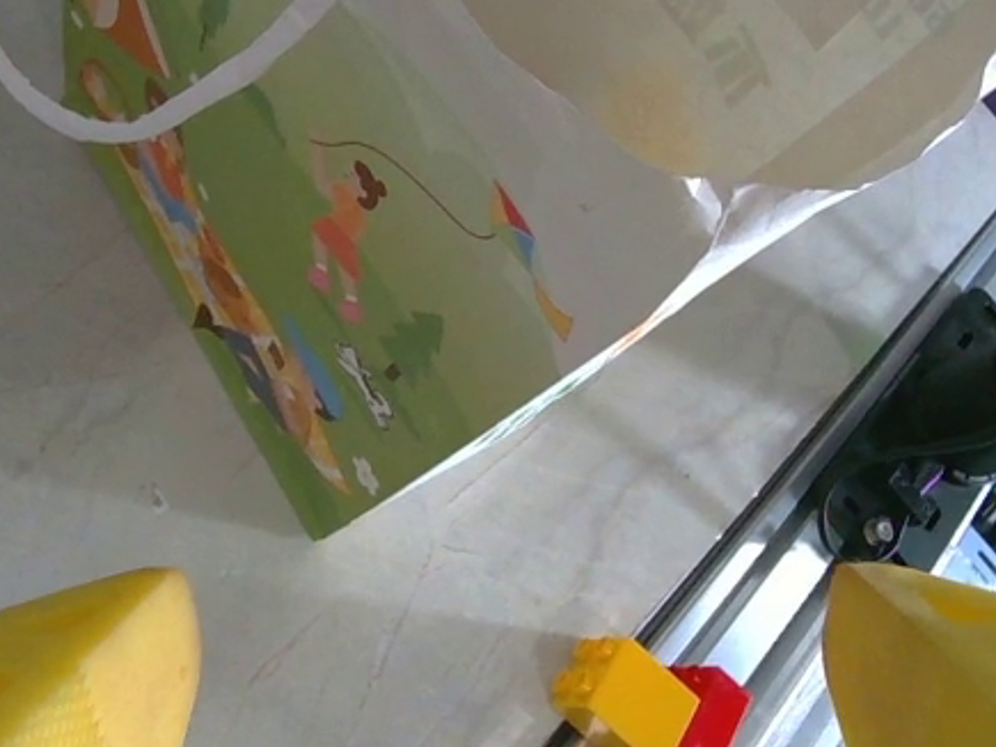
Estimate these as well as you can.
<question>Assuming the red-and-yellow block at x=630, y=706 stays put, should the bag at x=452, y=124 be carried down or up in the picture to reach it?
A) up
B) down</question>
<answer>B</answer>
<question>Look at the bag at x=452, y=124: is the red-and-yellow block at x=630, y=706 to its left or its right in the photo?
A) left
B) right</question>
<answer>B</answer>
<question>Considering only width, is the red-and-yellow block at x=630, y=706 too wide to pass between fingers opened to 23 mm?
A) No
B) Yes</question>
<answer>B</answer>
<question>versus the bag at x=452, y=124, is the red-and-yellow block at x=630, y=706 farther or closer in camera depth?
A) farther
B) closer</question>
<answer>A</answer>
